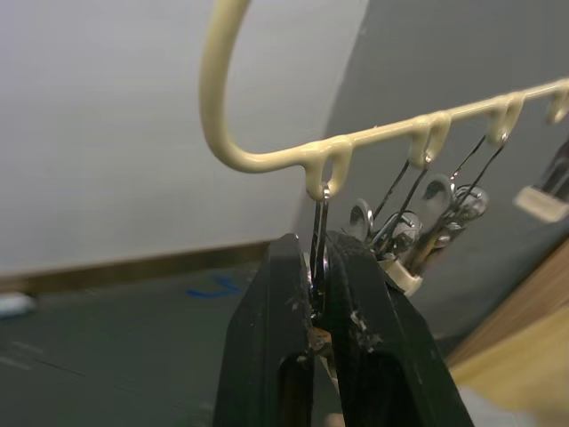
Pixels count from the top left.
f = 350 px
I'd like the distance from the camera to the end clip at pixel <318, 233>. [centimetres] Use a full sentence.
Answer:
The distance between the lens and the end clip at pixel <318, 233> is 9.4 centimetres.
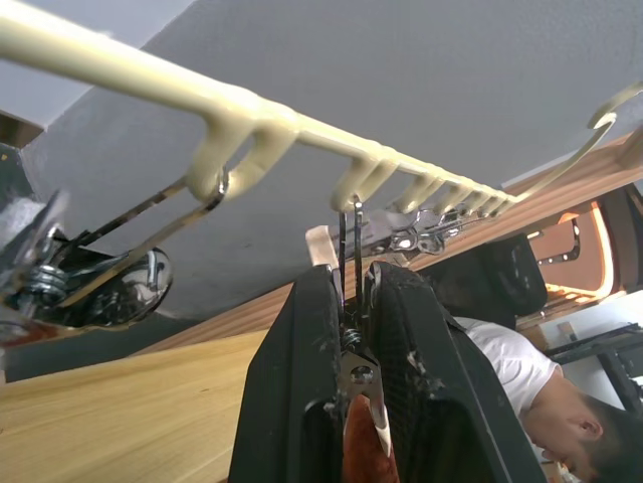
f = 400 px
I'd like the distance from the camera to the person at pixel <522, 386>. [centimetres] Use a full sentence.
Answer:
The distance between the lens and the person at pixel <522, 386> is 86.7 centimetres.
